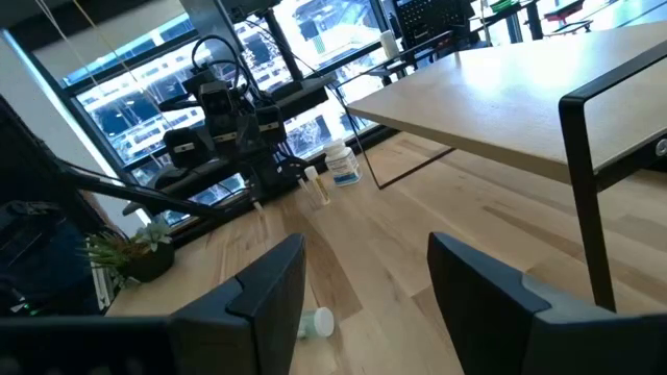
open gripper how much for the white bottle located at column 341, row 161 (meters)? 0.054
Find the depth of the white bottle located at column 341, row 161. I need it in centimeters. 61.6
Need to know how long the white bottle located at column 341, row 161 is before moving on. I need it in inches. 3.3
